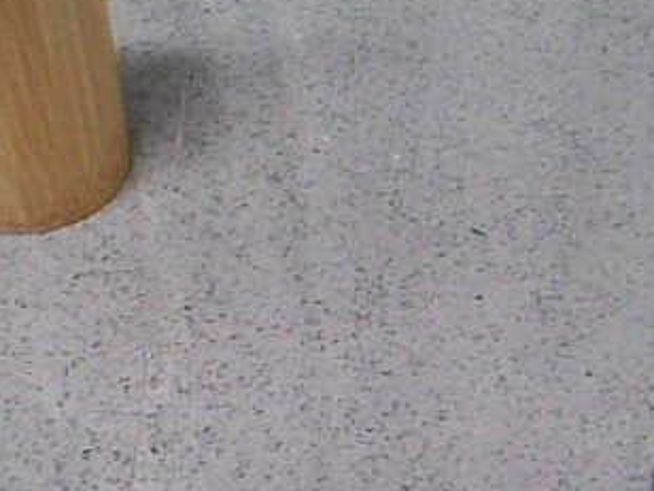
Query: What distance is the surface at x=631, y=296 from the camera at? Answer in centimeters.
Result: 38.6 centimeters
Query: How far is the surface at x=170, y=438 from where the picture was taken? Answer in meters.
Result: 0.341 meters
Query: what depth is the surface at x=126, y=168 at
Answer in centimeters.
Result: 42.1 centimeters
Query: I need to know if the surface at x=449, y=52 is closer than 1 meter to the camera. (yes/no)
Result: yes
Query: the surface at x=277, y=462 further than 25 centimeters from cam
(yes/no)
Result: yes
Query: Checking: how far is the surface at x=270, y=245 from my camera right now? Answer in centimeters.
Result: 40.0 centimeters
